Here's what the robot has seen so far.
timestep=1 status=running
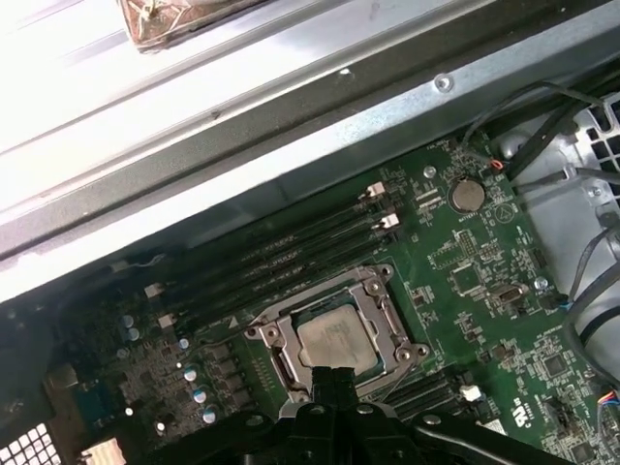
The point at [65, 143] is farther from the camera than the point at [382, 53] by 17 centimeters.
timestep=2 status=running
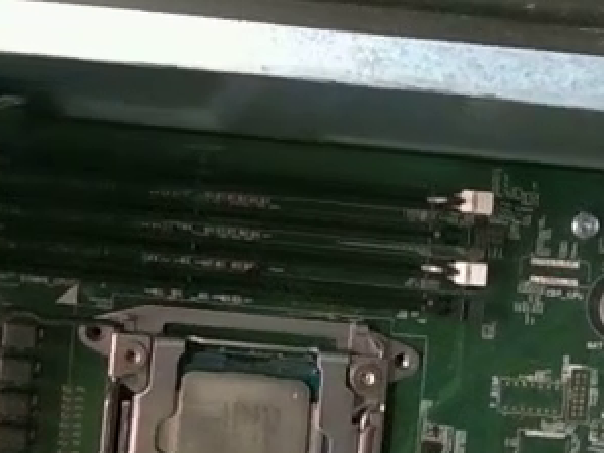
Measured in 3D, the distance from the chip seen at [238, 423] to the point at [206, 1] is 17 centimeters.
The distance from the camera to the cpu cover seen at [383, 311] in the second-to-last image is 24 centimeters.
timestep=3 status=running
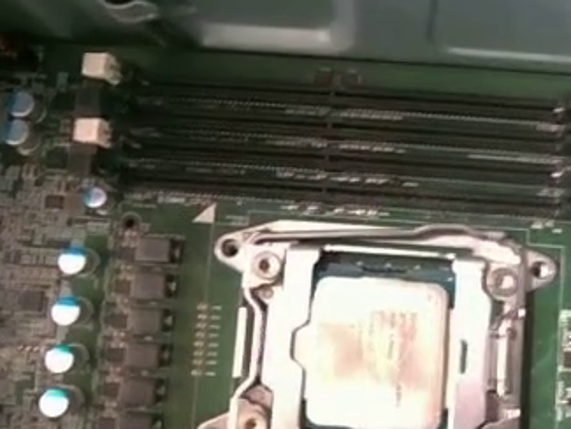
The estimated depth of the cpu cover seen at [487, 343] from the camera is 19 centimeters.
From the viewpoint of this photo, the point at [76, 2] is 21 centimeters away.
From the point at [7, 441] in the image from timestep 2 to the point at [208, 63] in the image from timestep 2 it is 17 centimeters.
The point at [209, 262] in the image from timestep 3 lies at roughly 22 centimeters from the camera.
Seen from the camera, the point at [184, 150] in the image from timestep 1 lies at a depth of 10 centimeters.
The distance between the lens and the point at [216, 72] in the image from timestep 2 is 10 centimeters.
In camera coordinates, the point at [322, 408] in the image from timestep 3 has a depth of 20 centimeters.
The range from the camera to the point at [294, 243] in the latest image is 21 centimeters.
